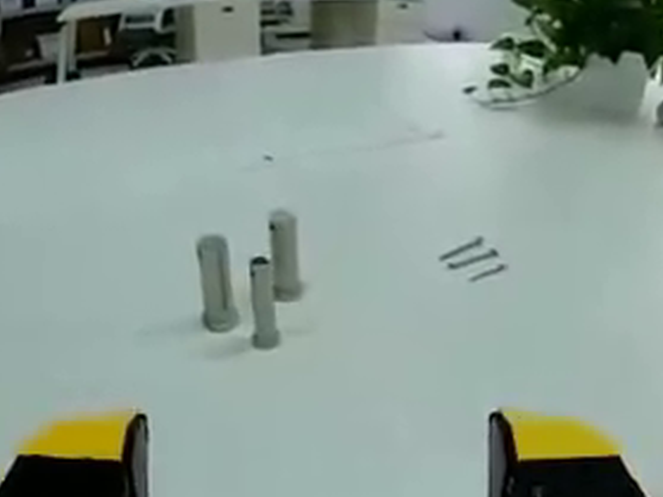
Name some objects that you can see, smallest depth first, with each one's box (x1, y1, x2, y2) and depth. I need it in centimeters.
gray cylinder: [250, 257, 280, 350], 31.4 cm
gray cylinder: [197, 235, 238, 333], 32.6 cm
gray cylinder: [269, 209, 304, 302], 35.8 cm

